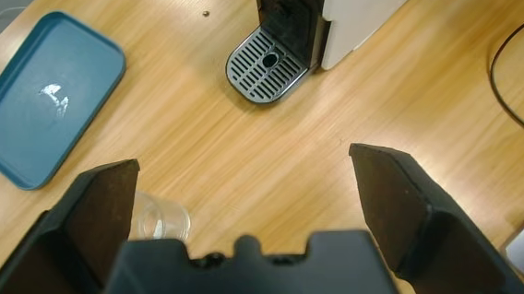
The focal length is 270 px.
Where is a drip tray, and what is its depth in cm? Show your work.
Pixel: (263, 69)
Opposite edges: (238, 46), (287, 92)
Apparent size = sqrt((287 - 238)**2 + (92 - 46)**2) = 67 px
Actual size ~ 8.4 cm
Depth = focal length * actual size / apparent size = 270 * 8.4 / 67 = 33.9 cm
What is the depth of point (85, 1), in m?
0.40
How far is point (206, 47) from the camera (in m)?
0.36
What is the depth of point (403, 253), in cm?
8.6
